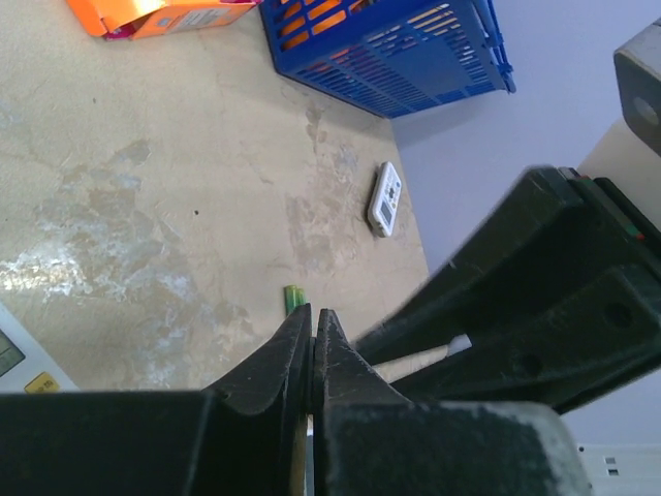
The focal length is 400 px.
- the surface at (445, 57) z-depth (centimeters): 45.5
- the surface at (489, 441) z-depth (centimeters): 3.1
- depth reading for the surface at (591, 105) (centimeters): 62.6
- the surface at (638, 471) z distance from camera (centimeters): 38.3
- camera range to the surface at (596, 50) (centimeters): 61.4
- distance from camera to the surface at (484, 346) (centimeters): 14.6
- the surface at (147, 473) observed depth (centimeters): 2.9
